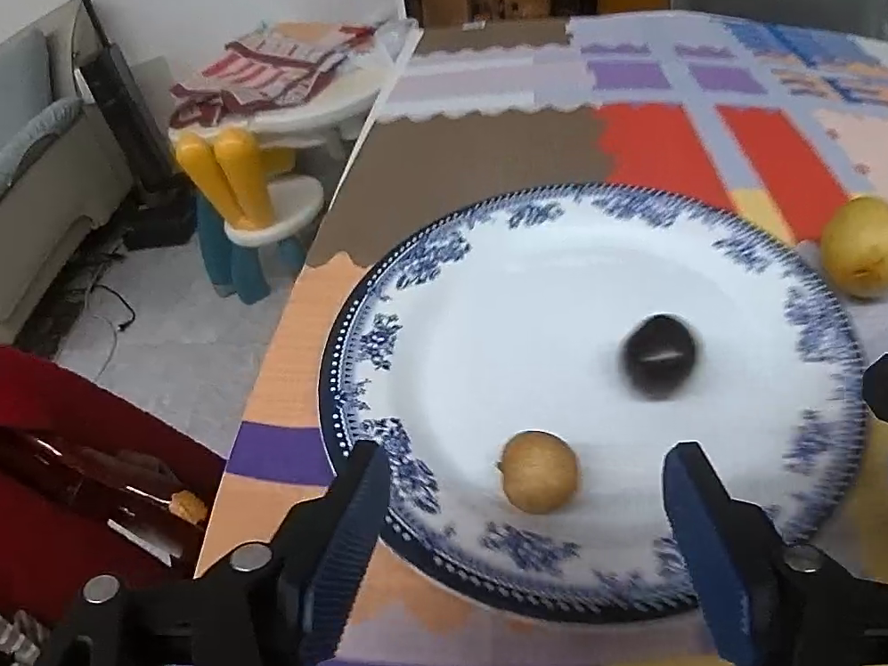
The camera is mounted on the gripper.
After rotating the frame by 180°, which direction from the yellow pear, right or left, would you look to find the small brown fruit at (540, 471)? right
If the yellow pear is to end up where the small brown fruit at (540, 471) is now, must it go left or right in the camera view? left
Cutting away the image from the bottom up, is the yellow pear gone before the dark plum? no
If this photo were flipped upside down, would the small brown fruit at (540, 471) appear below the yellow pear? no
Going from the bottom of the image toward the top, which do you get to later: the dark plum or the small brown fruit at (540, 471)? the dark plum
